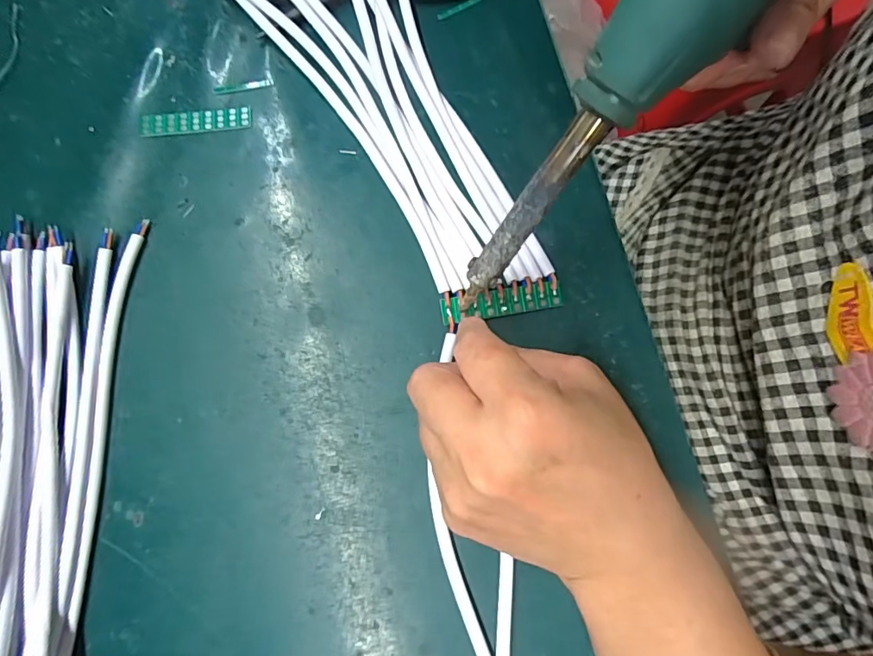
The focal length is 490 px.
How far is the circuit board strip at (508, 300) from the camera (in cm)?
25.3
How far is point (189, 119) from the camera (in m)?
0.278
